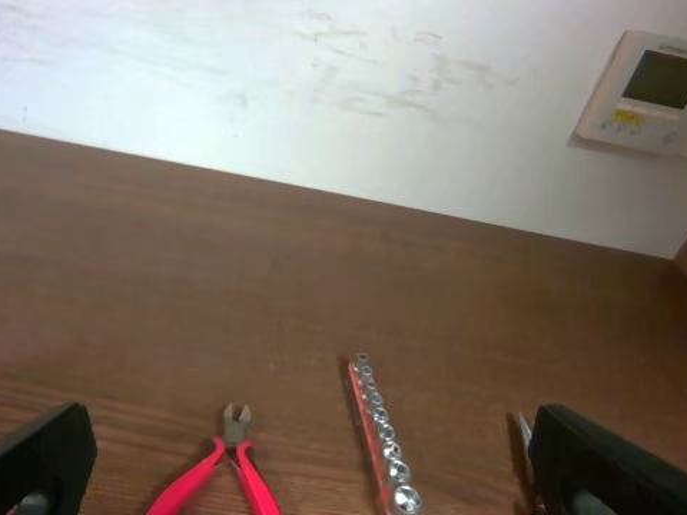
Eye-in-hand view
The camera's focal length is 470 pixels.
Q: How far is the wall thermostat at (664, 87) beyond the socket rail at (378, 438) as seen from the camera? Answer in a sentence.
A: The depth gap between the socket rail at (378, 438) and the farther wall thermostat at (664, 87) is 0.307 m.
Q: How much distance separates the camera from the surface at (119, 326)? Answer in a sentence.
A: From the viewpoint of this photo, the surface at (119, 326) is 0.333 m away.
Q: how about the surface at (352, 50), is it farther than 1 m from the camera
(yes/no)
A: No
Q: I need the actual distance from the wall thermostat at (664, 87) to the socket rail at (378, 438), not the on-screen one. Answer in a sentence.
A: The distance separating the wall thermostat at (664, 87) and the socket rail at (378, 438) is roughly 0.578 m.
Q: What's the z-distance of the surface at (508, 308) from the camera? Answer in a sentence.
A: The image puts the surface at (508, 308) at a depth of 0.488 m.
